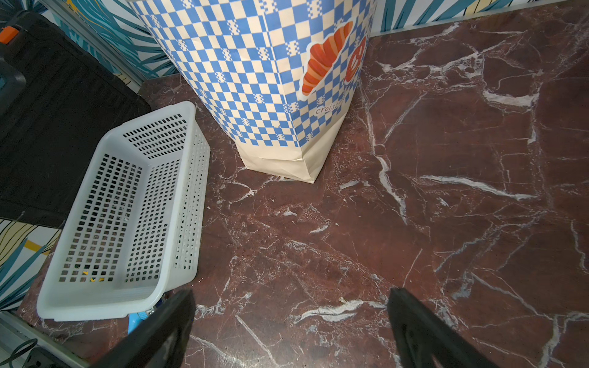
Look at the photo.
deeper object, the spot at pixel (487, 291) vs the spot at pixel (62, 337): The spot at pixel (62, 337).
the spot at pixel (344, 356) distance to camera: 26.9 cm.
distance from the spot at pixel (344, 356) to the spot at pixel (487, 291): 19.1 cm.
the spot at pixel (302, 322) camera distance: 29.9 cm.
the spot at pixel (384, 237) observed depth: 30.6 cm.
shallower of the spot at pixel (59, 60) and the spot at pixel (435, 154): The spot at pixel (435, 154).
real distance the spot at pixel (302, 322) to the spot at pixel (435, 154): 31.6 cm.
